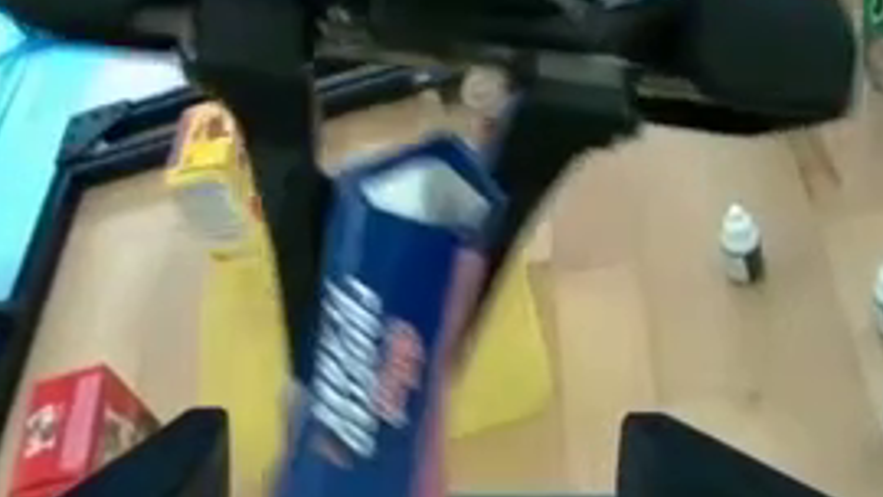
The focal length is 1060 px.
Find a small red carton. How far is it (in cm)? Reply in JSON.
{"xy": [86, 413], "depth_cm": 51.6}
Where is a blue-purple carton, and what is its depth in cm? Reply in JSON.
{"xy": [420, 197], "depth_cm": 20.8}
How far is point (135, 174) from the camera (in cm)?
86.6
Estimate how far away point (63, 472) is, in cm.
49.7
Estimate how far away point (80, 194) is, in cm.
87.6
